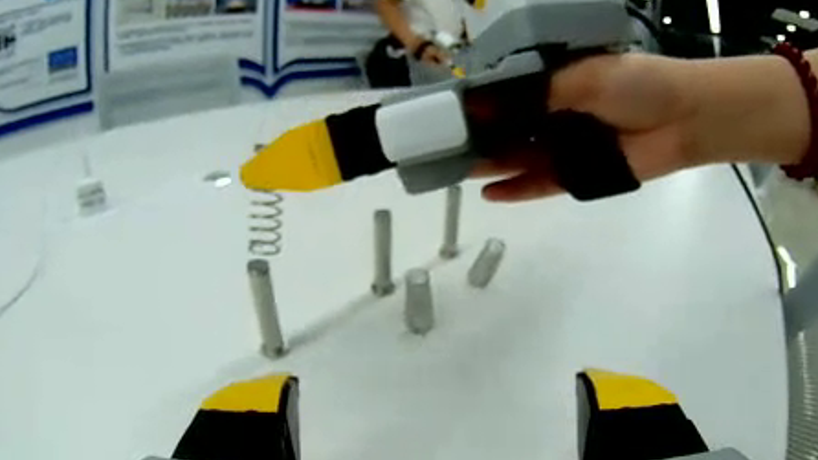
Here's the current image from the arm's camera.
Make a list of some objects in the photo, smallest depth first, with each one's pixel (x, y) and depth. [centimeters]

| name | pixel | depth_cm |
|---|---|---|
| gray metal cylinder | [272, 343] | 18.6 |
| gray metal cylinder | [419, 301] | 23.5 |
| gray metal cylinder | [382, 284] | 25.4 |
| gray metal cylinder | [486, 262] | 28.4 |
| gray metal cylinder | [452, 219] | 29.6 |
| gray mesh chair | [147, 92] | 81.6 |

